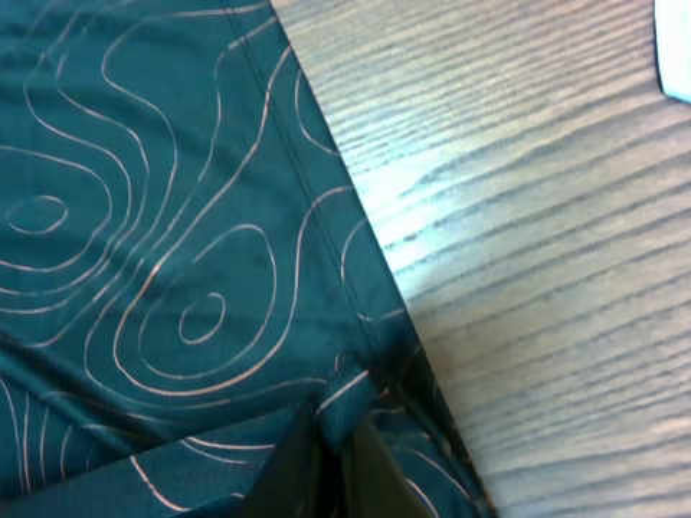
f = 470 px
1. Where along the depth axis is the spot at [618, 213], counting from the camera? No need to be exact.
18 cm.
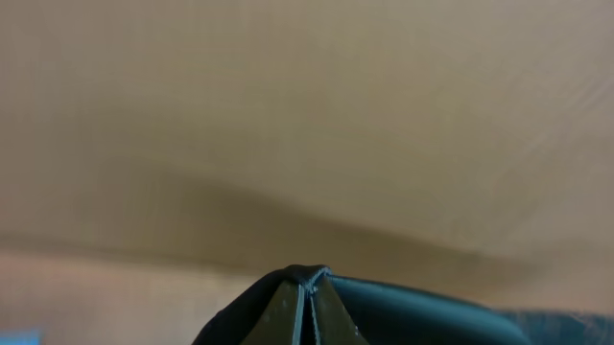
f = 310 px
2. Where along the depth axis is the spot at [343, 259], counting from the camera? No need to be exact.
55 cm.
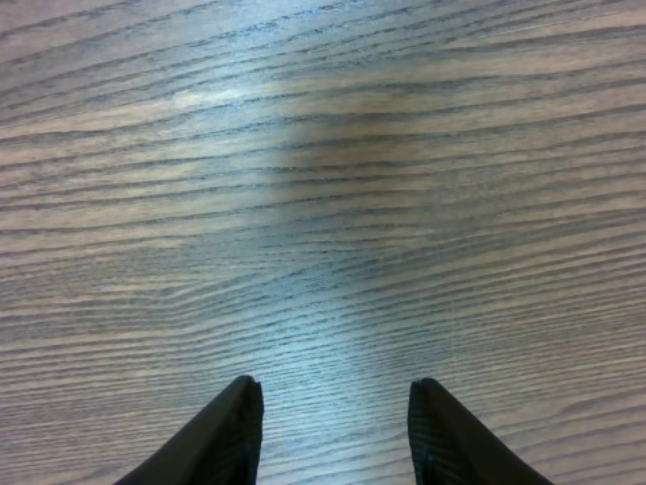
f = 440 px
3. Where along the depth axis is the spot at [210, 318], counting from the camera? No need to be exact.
19 cm.
